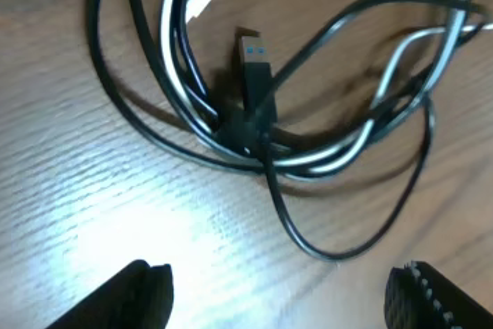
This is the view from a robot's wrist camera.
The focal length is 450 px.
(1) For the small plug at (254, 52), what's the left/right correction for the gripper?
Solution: 1.2 centimetres to the left.
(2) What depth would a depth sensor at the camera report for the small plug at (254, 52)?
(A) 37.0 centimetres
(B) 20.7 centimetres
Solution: (B)
